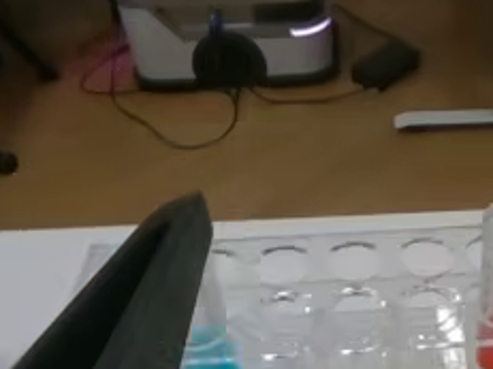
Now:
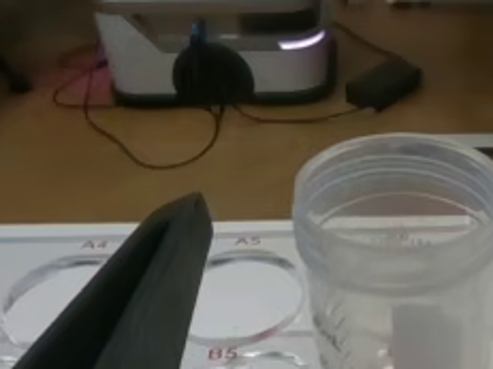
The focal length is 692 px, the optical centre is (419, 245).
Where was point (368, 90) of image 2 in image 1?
[371, 72]
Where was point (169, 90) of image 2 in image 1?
[189, 75]
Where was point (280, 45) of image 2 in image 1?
[291, 32]
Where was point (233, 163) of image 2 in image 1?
[254, 142]
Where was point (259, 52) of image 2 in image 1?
[271, 39]
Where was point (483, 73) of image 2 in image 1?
[475, 51]
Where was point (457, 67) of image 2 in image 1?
[451, 45]
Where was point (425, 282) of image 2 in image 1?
out of view
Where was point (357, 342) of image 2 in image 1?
out of view
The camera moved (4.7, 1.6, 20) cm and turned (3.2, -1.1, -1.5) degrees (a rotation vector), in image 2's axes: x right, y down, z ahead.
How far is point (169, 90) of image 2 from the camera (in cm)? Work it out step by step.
In image 1: (189, 75)
Lens distortion: small
With the camera's turn undone = (189, 75) rotated by (-3.2, 1.1, 1.5) degrees = (210, 111)
Disparity in x = 210 - 169 = 41 px
Pixels from centre = 210 - 419 = -209 px
Depth = (focal length * move right - pixels from centre * move ahead) / disparity = (692 * 4.7 - (-209) * 20) / 41 = (3252.4 - (-4180)) / 41 = 7432.4 / 41 = 181.3 cm
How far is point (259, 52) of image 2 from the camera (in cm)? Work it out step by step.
In image 1: (271, 39)
Lens distortion: small
With the camera's turn undone = (271, 39) rotated by (-3.2, 1.1, 1.5) degrees = (292, 78)
Disparity in x = 292 - 259 = 33 px
Pixels from centre = 292 - 419 = -127 px
Depth = (focal length * move right - pixels from centre * move ahead) / disparity = (692 * 4.7 - (-127) * 20) / 33 = (3252.4 - (-2540)) / 33 = 5792.4 / 33 = 175.5 cm
